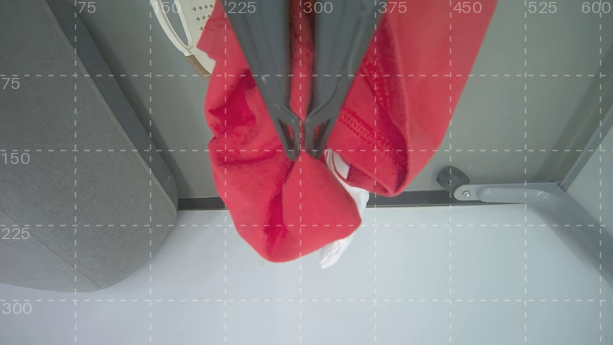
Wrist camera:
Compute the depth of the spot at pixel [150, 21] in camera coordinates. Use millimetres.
438 millimetres
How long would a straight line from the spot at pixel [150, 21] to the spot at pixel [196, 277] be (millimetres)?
531 millimetres
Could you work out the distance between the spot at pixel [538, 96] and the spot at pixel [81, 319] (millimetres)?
1016 millimetres
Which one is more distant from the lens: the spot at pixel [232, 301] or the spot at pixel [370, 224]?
The spot at pixel [370, 224]
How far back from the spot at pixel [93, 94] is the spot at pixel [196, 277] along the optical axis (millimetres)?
98 millimetres
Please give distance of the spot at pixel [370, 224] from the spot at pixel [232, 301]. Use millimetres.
338 millimetres
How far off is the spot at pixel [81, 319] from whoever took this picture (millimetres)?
452 millimetres
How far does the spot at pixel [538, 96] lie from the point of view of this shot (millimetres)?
426 millimetres
